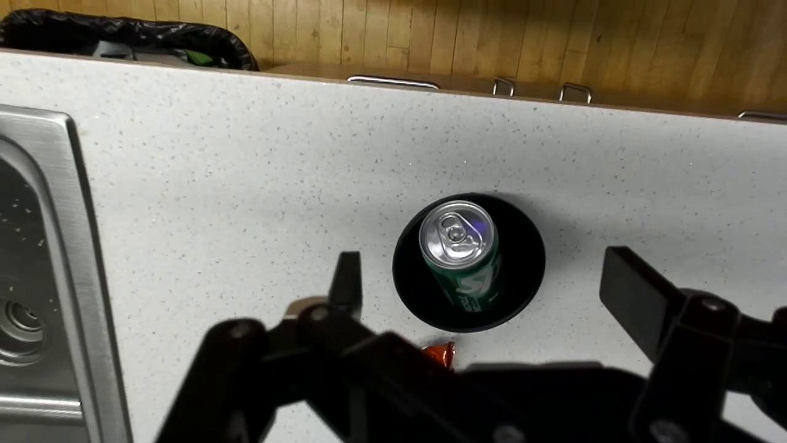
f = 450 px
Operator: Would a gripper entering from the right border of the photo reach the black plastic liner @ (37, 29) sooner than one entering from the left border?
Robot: No.
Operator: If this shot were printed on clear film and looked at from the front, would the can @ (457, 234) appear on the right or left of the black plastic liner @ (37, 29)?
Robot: Right.
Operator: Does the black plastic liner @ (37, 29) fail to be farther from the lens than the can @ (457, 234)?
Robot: No.
